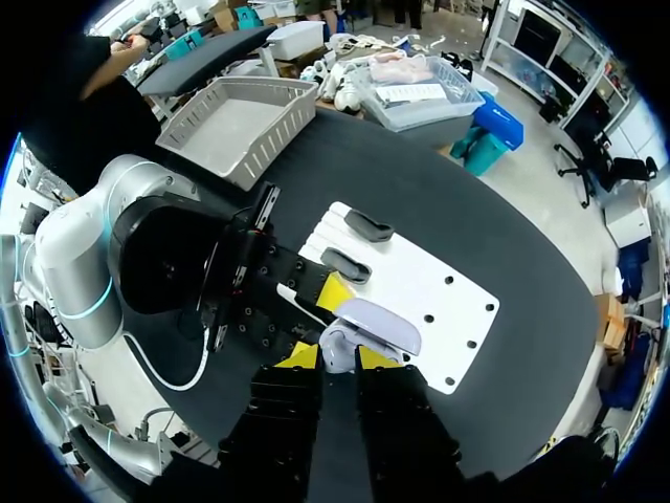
Along the camera's viewing axis, point (392, 140) is 349 millimeters out.
Measured in 3D, the distance from point (492, 160) to point (474, 384) is 1216 millimeters.
The scene depth at point (492, 160) is 931 millimeters.
The camera's distance to point (415, 154) comes out to 338 millimeters.
Along the camera's viewing axis, point (244, 239) is 129 millimeters out.
Point (244, 239) and point (415, 154) sit about 334 millimeters from each other.
Seen from the camera, point (474, 384) lies at a depth of 253 millimeters.
